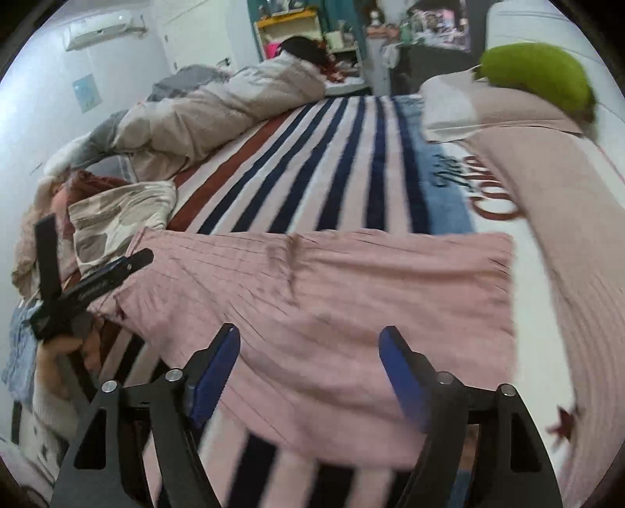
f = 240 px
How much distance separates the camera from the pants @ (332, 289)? Looks like 22.5 cm.
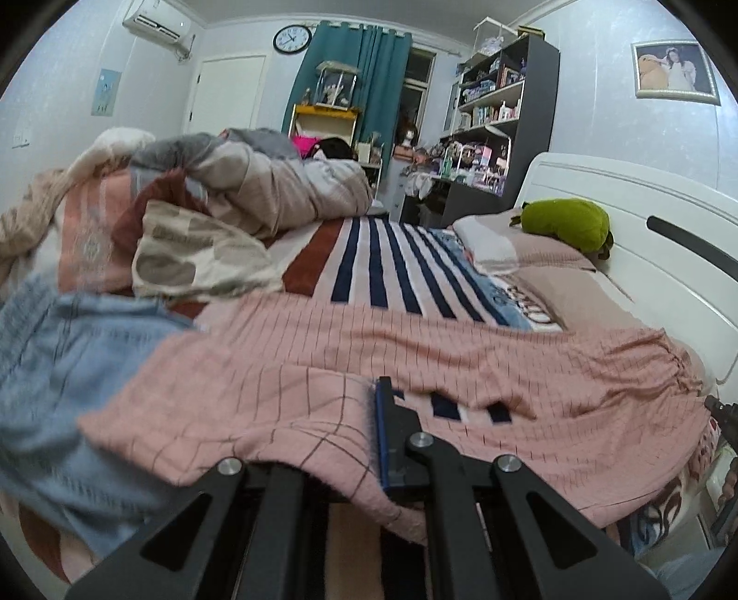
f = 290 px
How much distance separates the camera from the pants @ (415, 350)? Looks like 37.5 cm.
